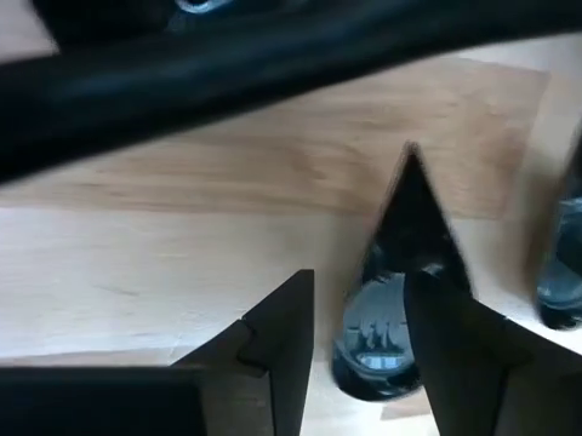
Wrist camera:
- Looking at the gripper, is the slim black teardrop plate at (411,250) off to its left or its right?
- For alignment with the slim black teardrop plate at (411,250), the direction of travel is right.
